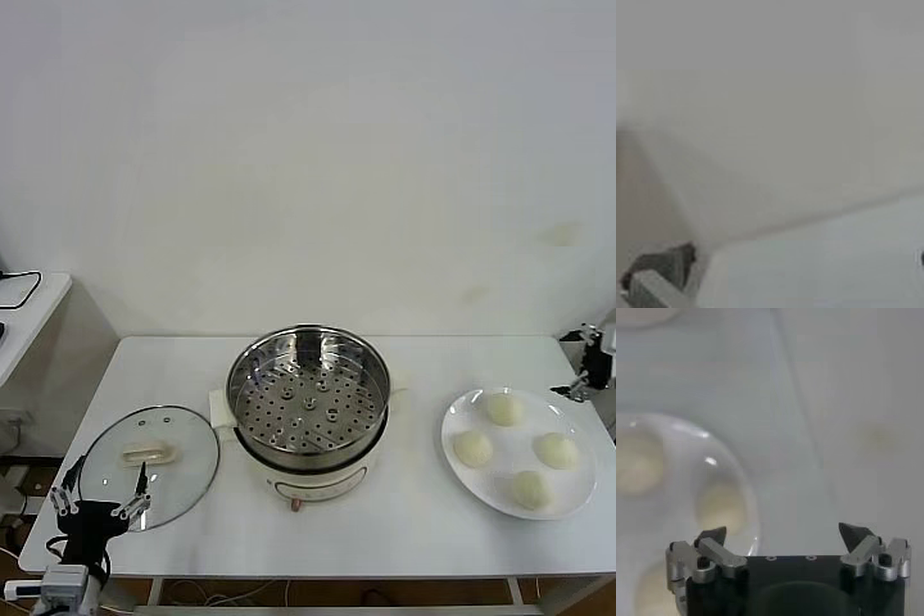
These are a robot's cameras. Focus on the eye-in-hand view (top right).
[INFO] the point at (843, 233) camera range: 0.689 m
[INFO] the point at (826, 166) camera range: 0.733 m
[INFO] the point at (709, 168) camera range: 0.756 m
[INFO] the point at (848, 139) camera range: 0.719 m
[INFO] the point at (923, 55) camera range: 0.674 m
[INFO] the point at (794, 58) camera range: 0.697 m
